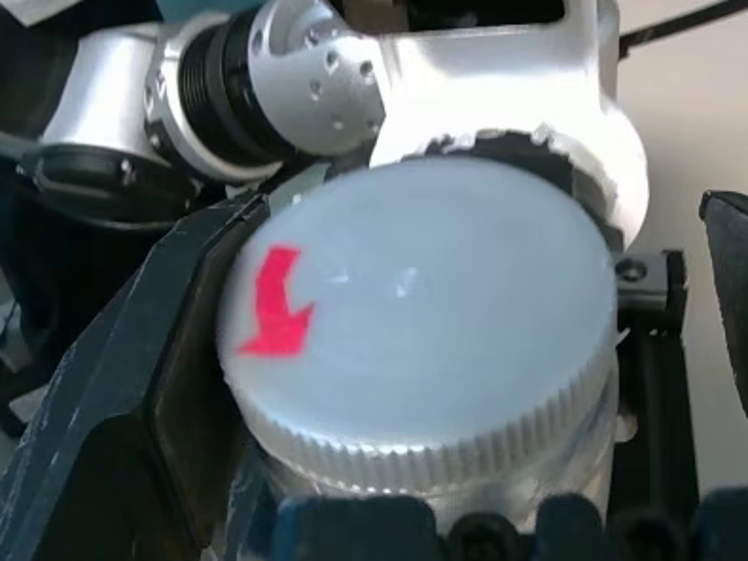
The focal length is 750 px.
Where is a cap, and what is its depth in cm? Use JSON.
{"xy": [421, 328], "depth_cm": 9.3}
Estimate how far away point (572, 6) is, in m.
0.161
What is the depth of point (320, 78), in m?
0.257
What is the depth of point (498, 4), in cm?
15.2
